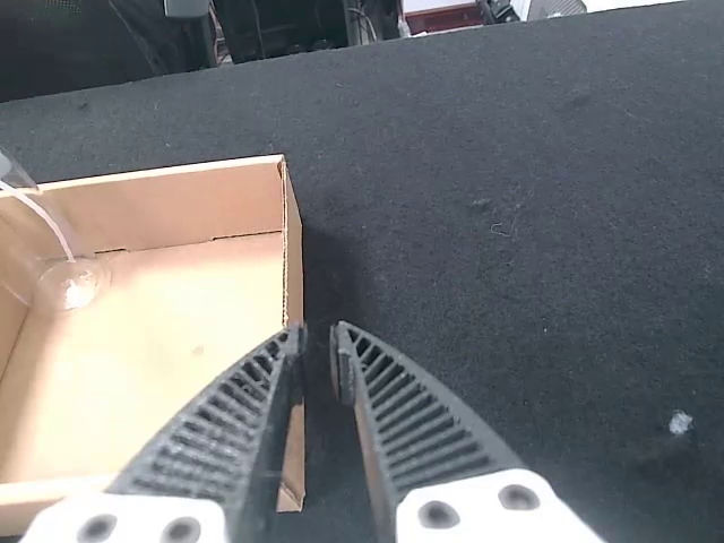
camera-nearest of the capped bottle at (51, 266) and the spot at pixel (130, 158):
the capped bottle at (51, 266)
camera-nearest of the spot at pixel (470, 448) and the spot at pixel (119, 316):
the spot at pixel (470, 448)
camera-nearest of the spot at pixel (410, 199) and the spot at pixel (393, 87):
the spot at pixel (410, 199)
